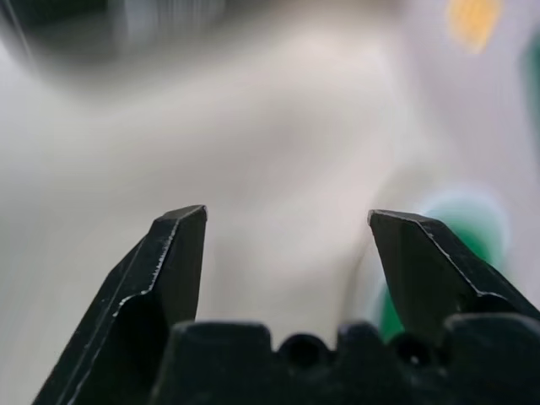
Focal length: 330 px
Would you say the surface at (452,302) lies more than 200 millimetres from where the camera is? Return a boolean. False
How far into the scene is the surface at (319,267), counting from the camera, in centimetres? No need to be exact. 15 centimetres
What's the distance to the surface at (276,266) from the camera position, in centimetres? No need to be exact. 14 centimetres
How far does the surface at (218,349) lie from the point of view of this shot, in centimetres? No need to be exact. 6 centimetres
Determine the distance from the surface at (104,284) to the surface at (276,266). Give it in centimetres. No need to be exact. 9 centimetres
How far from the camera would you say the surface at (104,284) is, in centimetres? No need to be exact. 6 centimetres
